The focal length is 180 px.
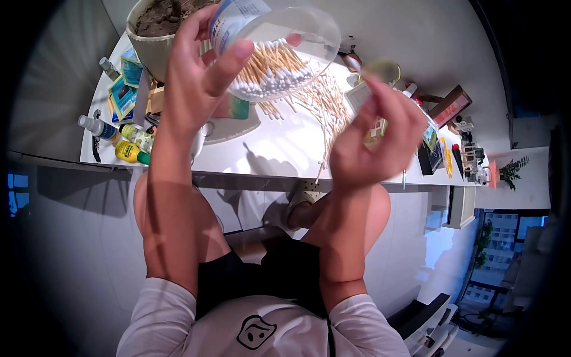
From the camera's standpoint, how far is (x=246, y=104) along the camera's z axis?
32.3 centimetres

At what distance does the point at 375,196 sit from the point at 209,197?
0.547 metres

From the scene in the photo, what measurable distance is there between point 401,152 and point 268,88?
5.61 inches

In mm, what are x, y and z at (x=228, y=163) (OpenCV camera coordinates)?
(-101, -15, 315)

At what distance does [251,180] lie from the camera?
1102 millimetres

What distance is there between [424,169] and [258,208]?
620 millimetres

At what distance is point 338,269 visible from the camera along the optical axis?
24.2cm

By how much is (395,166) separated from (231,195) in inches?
24.25

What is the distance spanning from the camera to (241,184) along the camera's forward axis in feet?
3.580

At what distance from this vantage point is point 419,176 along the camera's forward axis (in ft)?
1.618

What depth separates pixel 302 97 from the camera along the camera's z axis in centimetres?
36.3

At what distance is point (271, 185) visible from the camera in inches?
44.24

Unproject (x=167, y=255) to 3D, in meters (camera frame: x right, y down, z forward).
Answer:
(-0.139, 0.099, 0.167)

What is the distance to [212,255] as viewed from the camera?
26.8 cm

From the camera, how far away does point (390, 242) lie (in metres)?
0.924

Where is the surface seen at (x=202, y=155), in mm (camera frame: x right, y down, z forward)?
(-148, -29, 303)
